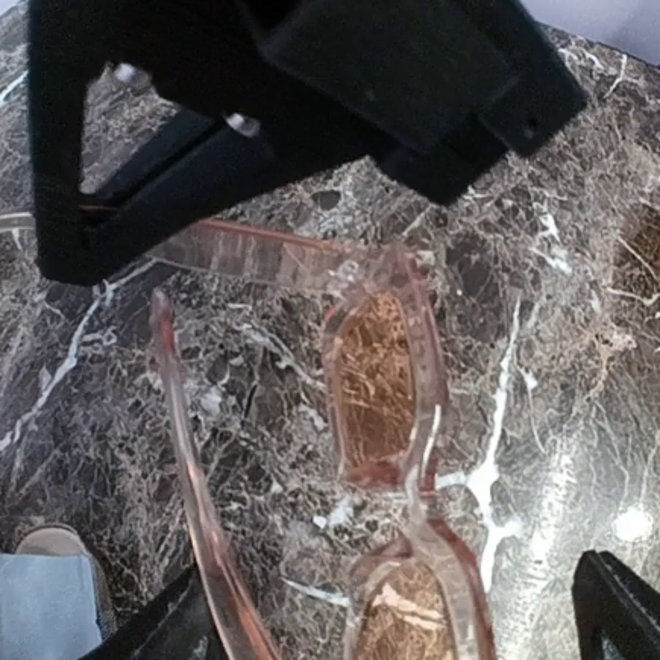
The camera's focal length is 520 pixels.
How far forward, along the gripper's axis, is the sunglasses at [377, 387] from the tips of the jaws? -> 6 in
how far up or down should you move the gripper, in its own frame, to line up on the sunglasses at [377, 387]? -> Down by 2 in
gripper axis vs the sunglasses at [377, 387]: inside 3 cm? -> No
